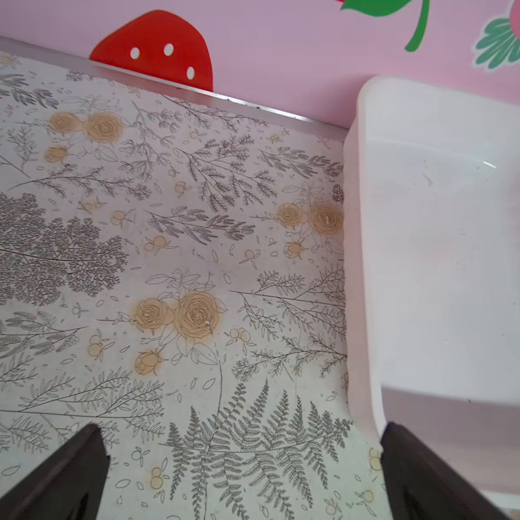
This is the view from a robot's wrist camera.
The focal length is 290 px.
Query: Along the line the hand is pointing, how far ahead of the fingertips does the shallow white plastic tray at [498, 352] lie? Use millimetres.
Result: Approx. 160 mm.
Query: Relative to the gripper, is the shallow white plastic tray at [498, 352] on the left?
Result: No.
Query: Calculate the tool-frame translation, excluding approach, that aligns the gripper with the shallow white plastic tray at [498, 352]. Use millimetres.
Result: Right: 252 mm, down: 112 mm.
